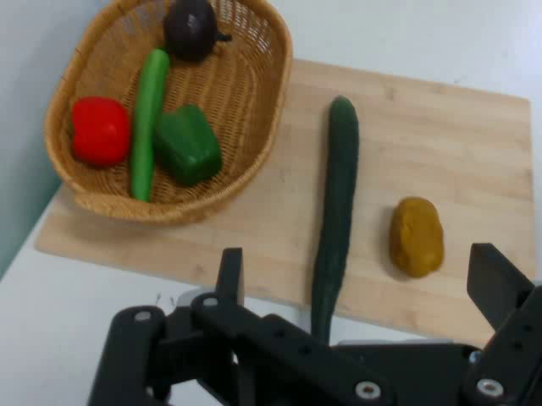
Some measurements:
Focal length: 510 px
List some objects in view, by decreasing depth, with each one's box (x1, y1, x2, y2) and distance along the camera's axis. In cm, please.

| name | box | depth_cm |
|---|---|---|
| brown wicker basket | [45, 0, 292, 223] | 69.9 |
| long green vegetable | [130, 49, 169, 201] | 67.3 |
| wooden cutting board | [36, 61, 535, 345] | 66.3 |
| purple eggplant | [163, 0, 232, 62] | 66.1 |
| dark green cucumber | [311, 96, 359, 343] | 61.6 |
| yellow potato | [390, 197, 445, 277] | 54.1 |

